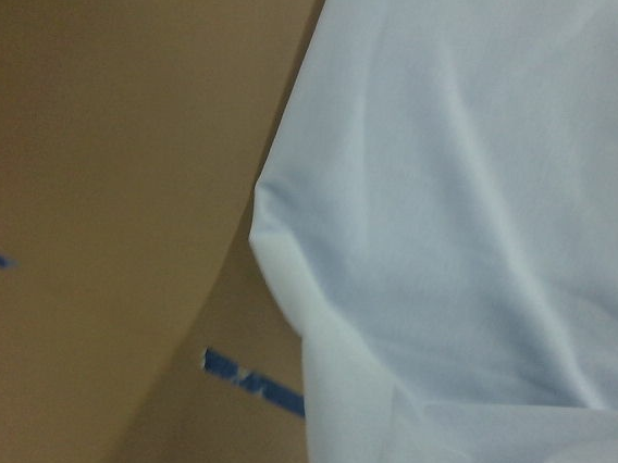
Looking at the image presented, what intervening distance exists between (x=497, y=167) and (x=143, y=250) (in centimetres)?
18.6

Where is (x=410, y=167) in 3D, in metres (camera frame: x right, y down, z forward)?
(0.052, -0.033, 0.261)

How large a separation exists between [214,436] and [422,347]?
0.383 feet

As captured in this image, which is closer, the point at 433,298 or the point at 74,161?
the point at 74,161

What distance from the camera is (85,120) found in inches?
9.48

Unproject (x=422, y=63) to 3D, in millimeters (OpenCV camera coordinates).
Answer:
(58, -85, 258)

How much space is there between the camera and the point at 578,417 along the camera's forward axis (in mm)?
264

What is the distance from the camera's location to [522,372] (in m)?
0.273

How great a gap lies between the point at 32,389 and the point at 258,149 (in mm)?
160

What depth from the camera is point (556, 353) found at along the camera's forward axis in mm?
273

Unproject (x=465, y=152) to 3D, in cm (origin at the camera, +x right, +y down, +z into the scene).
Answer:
(8.1, -4.1, 26.4)

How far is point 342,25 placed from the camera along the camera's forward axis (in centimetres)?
25.3

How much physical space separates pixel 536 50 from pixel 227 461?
267 millimetres

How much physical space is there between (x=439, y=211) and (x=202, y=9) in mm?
153

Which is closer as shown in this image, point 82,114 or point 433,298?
point 82,114

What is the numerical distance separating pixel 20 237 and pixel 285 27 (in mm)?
161

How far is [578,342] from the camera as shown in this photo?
0.905 ft

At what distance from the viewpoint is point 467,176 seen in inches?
10.41

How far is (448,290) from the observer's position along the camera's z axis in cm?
26.5

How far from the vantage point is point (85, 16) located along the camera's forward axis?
238 millimetres
